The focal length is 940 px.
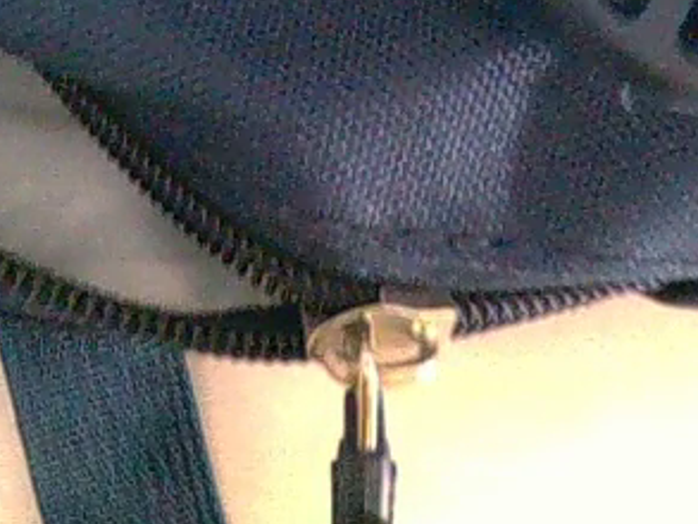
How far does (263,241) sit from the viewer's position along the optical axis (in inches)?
3.37

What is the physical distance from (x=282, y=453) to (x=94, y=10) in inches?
3.22

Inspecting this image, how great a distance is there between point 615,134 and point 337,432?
0.07 meters

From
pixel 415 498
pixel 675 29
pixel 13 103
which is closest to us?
pixel 675 29

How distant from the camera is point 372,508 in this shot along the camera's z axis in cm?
9.2

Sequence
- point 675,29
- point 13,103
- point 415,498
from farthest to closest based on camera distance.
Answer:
1. point 415,498
2. point 13,103
3. point 675,29

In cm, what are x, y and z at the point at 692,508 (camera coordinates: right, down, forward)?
(5.7, 4.1, 15.6)

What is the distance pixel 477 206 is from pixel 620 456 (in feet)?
0.28

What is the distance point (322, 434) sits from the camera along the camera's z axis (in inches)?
5.58

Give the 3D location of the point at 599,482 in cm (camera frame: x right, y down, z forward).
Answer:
(4.0, 3.6, 15.2)

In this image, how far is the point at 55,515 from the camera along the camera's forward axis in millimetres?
127

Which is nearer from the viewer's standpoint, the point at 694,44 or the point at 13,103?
the point at 694,44

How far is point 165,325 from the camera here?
0.10 meters

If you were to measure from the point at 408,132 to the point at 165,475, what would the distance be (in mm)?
66

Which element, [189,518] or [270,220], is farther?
[189,518]

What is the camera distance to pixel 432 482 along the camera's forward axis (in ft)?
0.48

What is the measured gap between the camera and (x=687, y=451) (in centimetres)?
15.6

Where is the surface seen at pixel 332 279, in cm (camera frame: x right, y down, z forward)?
(-0.2, 0.2, 8.7)

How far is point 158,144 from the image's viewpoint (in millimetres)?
84

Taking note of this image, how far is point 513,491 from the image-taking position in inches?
5.84
